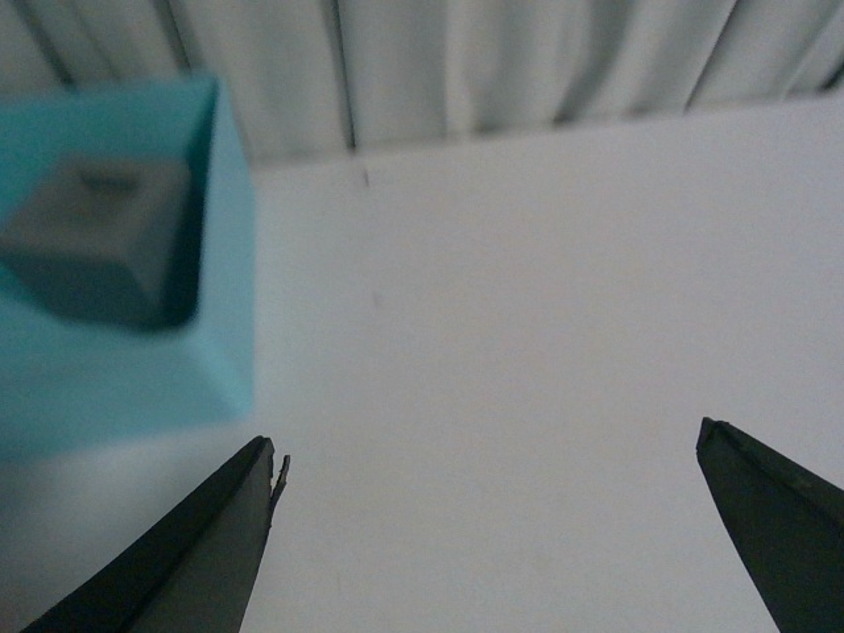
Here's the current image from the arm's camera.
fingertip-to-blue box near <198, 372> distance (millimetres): 235
